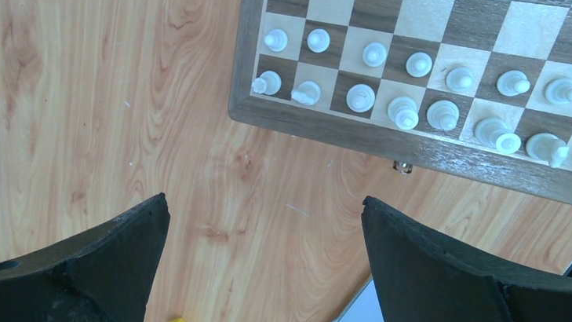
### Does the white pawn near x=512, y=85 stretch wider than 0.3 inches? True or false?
True

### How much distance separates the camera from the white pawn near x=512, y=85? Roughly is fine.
Its depth is about 8 inches.

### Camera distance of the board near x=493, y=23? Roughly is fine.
Depth: 8 inches.

